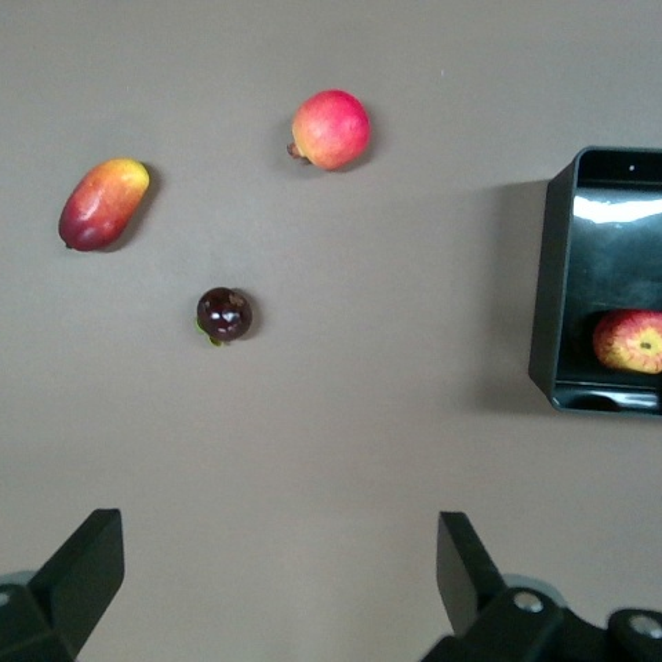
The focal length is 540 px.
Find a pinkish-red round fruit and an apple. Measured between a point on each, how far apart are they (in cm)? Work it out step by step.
Pinkish-red round fruit: pixel (331, 123), depth ≈ 51.9 cm
Apple: pixel (635, 341), depth ≈ 51.8 cm
Difference across the image ≈ 36.5 cm
Depth difference = 51.9 - 51.8 = 0.1 cm
Distance = sqrt(difference across the image^2 + depth difference^2) = sqrt(36.5^2 + 0.1^2) = 36.5 cm
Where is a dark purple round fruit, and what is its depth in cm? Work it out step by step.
Pixel: (224, 316)
Opposite edges: (206, 294), (242, 334)
Apparent size = sqrt((242 - 206)^2 + (334 - 294)^2) = 54 px
Actual size ≈ 5.8 cm
Depth = focal length * actual size / apparent size = 540 * 5.8 / 54 = 58.0 cm
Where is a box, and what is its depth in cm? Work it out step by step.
Pixel: (632, 240)
Opposite edges: (638, 413), (648, 149)
Apparent size = sqrt((648 - 638)^2 + (413 - 149)^2) = 264 px
Actual size ≈ 26.2 cm
Depth = focal length * actual size / apparent size = 540 * 26.2 / 264 = 53.6 cm
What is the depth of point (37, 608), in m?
0.102
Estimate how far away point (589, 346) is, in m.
0.587
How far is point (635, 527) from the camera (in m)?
0.602
